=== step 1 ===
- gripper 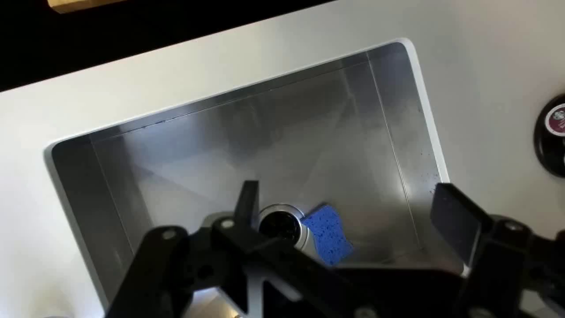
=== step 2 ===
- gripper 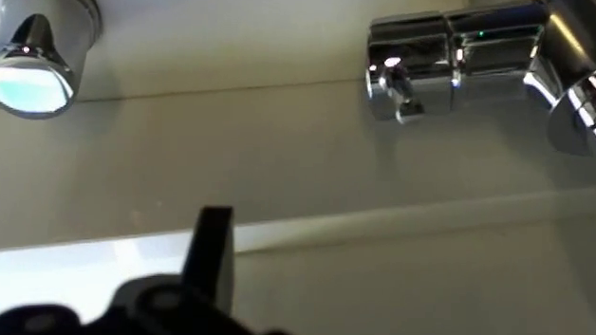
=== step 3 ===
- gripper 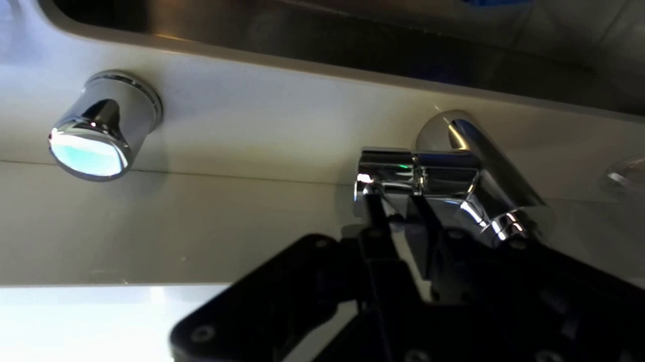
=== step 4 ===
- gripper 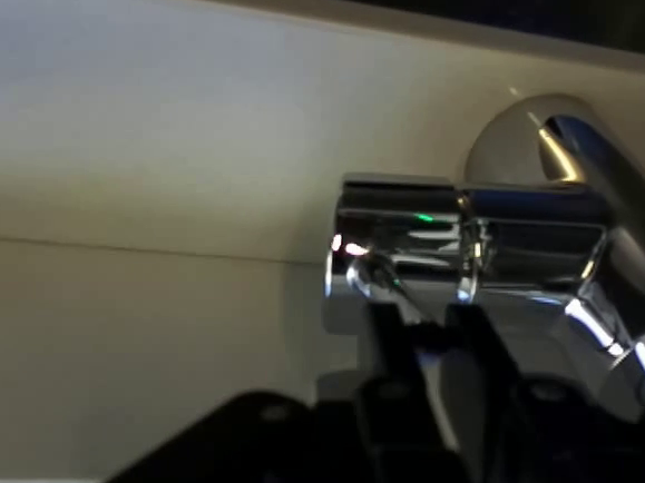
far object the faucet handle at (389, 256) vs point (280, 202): Point (280, 202)
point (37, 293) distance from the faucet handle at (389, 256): 120 mm
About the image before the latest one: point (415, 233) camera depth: 162 mm
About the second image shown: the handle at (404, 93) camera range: 317 mm
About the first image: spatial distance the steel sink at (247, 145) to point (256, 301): 553 mm
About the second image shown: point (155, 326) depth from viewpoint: 108 mm
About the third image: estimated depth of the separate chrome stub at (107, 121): 199 mm
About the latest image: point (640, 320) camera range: 228 mm
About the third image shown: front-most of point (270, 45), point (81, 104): Point (81, 104)
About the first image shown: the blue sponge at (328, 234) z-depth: 663 mm
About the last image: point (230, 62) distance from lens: 259 mm
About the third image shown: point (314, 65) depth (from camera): 259 mm
